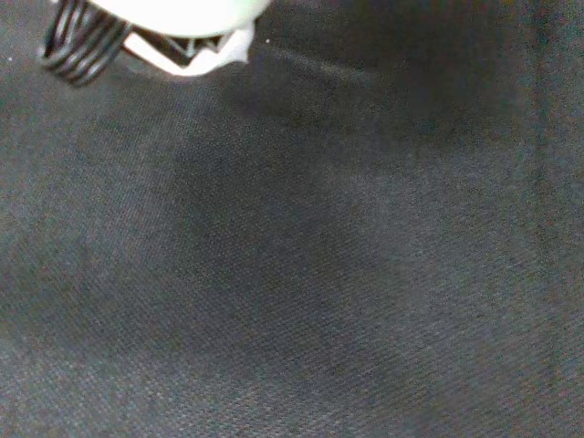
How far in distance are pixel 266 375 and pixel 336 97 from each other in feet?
0.22

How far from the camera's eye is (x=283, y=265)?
11.0 centimetres

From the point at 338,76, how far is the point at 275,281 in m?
0.06

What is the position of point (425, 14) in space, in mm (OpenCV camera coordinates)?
(33, -52, 143)

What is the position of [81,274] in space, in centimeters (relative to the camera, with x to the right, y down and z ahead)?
(-4.2, 1.1, 11.1)

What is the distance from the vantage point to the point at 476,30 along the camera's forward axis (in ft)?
0.46

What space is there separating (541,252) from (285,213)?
2.00 inches

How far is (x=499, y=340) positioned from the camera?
0.10 m

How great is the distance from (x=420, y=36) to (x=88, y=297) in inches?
3.87

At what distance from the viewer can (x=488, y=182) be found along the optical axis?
0.385ft

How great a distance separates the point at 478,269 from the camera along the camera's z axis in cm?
10.8

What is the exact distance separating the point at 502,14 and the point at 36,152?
11.7cm

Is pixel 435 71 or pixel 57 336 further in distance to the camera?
pixel 435 71

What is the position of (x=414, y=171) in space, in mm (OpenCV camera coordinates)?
(26, -10, 120)

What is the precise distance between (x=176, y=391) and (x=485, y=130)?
0.278 ft

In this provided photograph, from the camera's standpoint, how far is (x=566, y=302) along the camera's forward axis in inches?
4.09

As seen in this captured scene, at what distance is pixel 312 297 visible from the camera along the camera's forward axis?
106 millimetres

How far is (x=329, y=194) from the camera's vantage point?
0.12 metres

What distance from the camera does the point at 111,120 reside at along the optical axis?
130mm

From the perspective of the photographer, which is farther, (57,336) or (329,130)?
(329,130)
